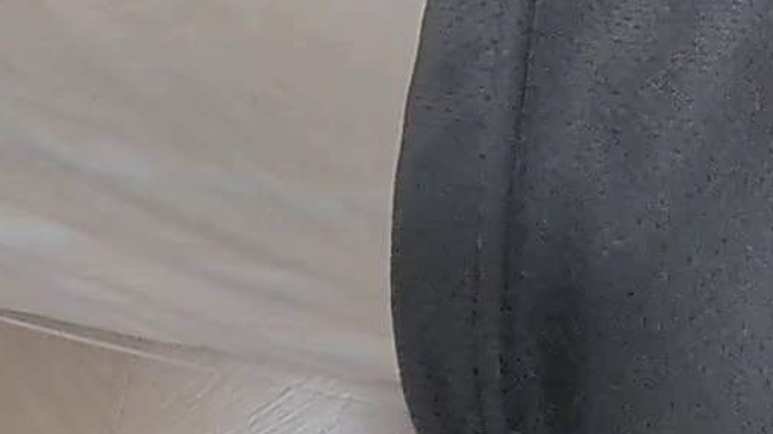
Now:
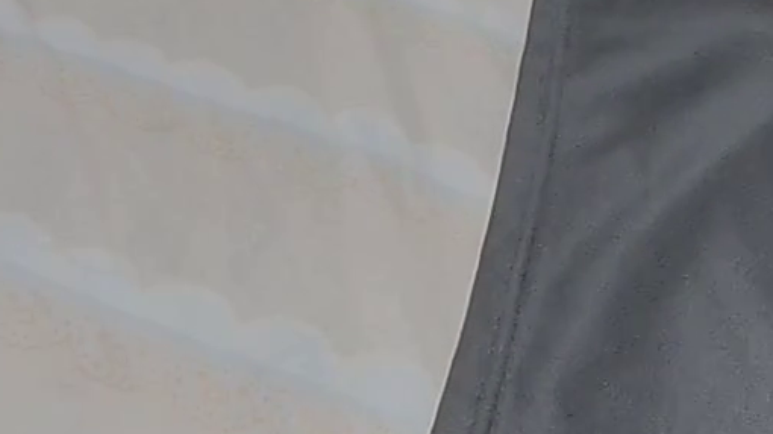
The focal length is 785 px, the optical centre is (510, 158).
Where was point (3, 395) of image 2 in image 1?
out of view
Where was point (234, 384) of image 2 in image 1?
out of view
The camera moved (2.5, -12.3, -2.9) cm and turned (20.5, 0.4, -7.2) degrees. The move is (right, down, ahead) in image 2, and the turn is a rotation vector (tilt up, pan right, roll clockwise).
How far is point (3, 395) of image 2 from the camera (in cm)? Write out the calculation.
Match in image 1: out of view, so can't triangulate
Estimated depth ≈ 17.9 cm
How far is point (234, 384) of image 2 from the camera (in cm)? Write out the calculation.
Match in image 1: out of view, so can't triangulate
Estimated depth ≈ 19.6 cm
